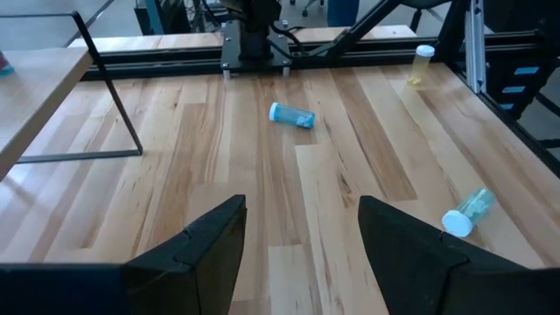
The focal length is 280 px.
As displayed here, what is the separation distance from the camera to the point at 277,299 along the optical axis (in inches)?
9.89

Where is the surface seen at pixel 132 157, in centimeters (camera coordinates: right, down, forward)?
(-19.7, -0.2, 37.3)

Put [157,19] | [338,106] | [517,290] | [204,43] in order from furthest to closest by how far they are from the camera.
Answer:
[157,19]
[204,43]
[338,106]
[517,290]

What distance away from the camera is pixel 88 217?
310 mm

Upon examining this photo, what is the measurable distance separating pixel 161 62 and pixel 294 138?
0.307 metres

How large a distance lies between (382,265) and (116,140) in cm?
41.2

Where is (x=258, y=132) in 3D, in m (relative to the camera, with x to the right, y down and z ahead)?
(-0.033, -0.039, 0.406)

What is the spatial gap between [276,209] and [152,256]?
0.850 ft

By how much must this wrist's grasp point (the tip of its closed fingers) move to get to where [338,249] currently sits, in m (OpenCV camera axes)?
(0.046, 0.071, 0.174)

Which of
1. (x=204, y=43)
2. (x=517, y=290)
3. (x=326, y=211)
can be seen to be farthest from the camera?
(x=204, y=43)

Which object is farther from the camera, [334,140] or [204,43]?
[204,43]

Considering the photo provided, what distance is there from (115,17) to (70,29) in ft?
1.430

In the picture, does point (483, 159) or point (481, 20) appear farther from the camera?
point (481, 20)

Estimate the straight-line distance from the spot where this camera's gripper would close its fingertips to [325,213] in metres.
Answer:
0.210

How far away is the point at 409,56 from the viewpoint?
528 mm

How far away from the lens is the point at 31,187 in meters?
0.340

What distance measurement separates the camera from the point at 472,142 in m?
0.389

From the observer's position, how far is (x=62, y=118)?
0.432 m

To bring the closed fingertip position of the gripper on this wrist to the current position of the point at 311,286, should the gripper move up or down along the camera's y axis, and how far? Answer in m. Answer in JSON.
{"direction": "down", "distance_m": 0.097}

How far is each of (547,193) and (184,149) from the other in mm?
449

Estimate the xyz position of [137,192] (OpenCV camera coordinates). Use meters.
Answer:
(-0.171, 0.038, 0.335)

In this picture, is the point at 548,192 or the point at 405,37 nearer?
the point at 548,192

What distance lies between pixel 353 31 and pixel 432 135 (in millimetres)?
221

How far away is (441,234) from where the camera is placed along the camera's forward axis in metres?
0.075

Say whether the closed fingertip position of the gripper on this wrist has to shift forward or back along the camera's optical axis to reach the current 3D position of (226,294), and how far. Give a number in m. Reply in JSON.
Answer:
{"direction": "back", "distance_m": 0.030}

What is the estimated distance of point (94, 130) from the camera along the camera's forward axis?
412 millimetres

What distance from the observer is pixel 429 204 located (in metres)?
0.320
